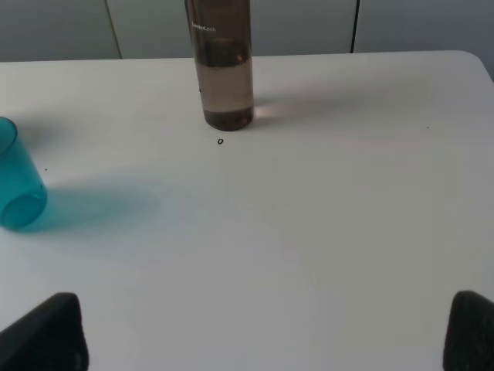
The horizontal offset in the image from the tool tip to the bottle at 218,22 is 0.019 meters left.
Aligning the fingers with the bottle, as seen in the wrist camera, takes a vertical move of 0.046 meters up.
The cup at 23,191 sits 0.346 meters from the gripper's fingertips.
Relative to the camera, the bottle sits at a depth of 0.423 meters.
